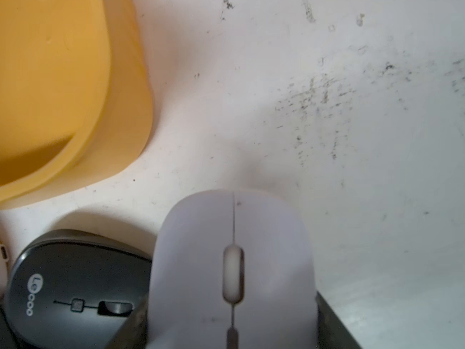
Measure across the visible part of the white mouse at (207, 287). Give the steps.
Actual size ≈ 5.4 cm
Edge pixels: (149, 287), (315, 287)
Size in the image = 315 - 149 = 166 px
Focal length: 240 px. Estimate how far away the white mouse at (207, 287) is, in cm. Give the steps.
Distance = focal length × actual size / size in the image = 240 × 5.4 / 166 = 7.8 cm
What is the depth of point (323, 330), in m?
0.076
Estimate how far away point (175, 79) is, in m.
0.165
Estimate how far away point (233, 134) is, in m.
0.155
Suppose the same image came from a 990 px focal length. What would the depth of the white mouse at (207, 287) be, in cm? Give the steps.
Distance = focal length × actual size / size in the image = 990 × 5.4 / 166 = 32.2 cm
